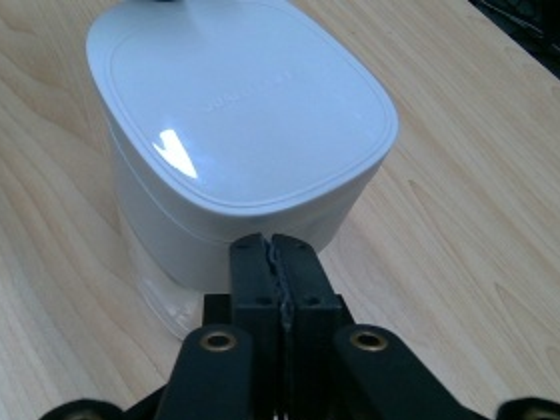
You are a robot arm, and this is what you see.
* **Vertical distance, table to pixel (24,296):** 0.000m.
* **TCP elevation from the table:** 0.101m.
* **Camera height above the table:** 0.201m.
